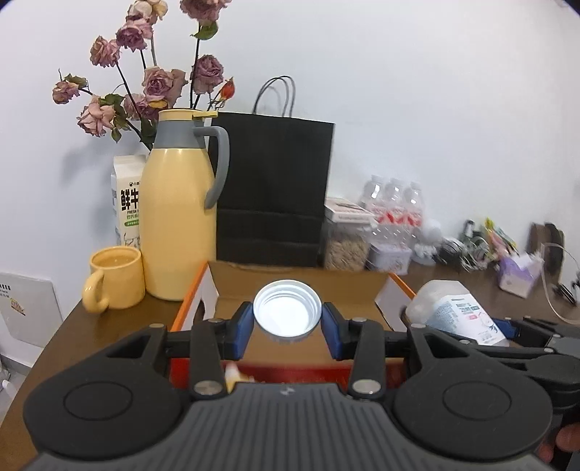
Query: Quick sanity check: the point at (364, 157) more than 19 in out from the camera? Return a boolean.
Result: true
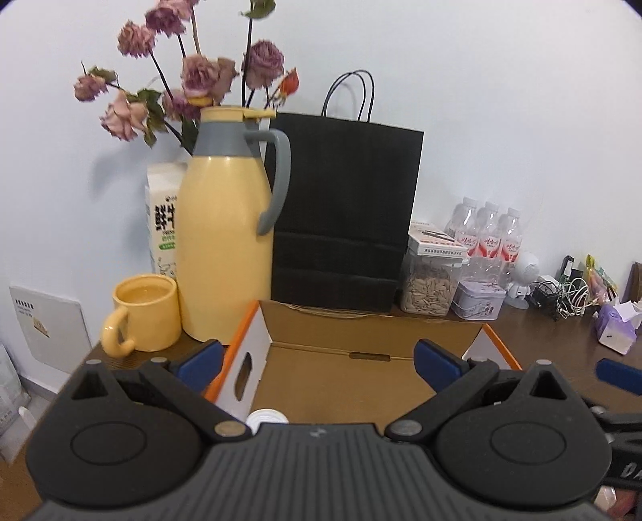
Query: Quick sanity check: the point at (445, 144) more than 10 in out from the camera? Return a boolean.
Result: true
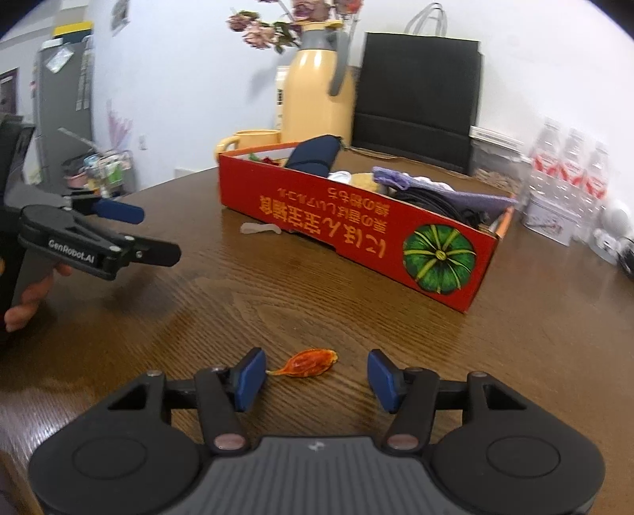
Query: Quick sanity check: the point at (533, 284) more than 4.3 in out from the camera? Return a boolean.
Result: true
